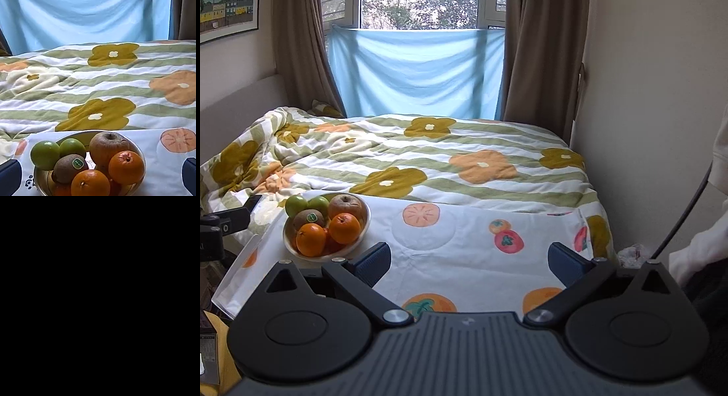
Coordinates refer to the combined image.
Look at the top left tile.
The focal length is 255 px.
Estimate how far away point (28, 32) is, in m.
1.725
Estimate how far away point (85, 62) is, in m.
1.335
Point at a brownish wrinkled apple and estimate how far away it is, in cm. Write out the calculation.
Pixel: (110, 148)
Edge pixels: (93, 159), (122, 135)
Size in the image = √((122 - 93)² + (159 - 135)²) = 38 px
Actual size ≈ 6.8 cm
Distance = focal length × actual size / size in the image = 255 × 6.8 / 38 = 45.6 cm
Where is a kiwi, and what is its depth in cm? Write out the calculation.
Pixel: (71, 168)
Edge pixels: (54, 180), (81, 156)
Size in the image = √((81 - 54)² + (180 - 156)²) = 36 px
Actual size ≈ 6.2 cm
Distance = focal length × actual size / size in the image = 255 × 6.2 / 36 = 43.9 cm
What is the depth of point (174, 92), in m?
1.012
